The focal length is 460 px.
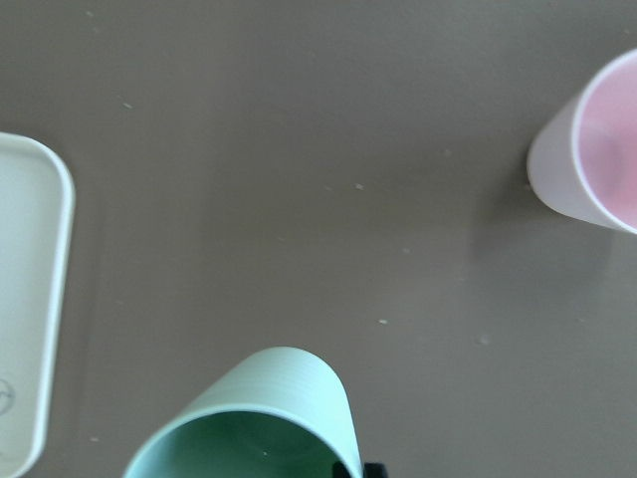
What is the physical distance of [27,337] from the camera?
29.6 cm

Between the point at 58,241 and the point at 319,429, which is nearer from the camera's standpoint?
the point at 319,429

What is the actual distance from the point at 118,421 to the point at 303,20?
10.75 inches

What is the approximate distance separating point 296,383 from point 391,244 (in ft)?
0.354

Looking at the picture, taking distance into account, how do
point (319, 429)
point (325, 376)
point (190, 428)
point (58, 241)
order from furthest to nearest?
1. point (58, 241)
2. point (325, 376)
3. point (190, 428)
4. point (319, 429)

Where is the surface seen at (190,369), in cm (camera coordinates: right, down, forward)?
(-8.0, 8.2, 28.7)

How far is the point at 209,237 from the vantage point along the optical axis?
0.926ft

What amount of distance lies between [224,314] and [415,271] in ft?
0.390

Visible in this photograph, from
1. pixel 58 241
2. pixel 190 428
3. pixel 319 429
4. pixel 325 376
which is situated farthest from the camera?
pixel 58 241

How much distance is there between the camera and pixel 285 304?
0.279m

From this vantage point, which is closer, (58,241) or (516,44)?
(516,44)

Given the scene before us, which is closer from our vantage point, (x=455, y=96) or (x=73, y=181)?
(x=455, y=96)

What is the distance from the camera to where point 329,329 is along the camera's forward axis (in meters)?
0.277

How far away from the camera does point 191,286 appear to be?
28.5 centimetres

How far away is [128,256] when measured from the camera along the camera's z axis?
288 millimetres

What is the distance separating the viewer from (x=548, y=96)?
0.260 m

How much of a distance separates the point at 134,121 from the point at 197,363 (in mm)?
155

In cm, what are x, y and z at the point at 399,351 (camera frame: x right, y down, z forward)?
(4.8, 6.8, 27.4)

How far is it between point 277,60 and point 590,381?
0.262 metres

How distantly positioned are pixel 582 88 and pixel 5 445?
419 millimetres

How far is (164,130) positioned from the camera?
0.927 feet

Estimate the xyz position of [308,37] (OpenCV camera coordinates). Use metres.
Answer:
(-0.007, -0.118, 0.272)

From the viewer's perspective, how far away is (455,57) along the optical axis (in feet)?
0.868
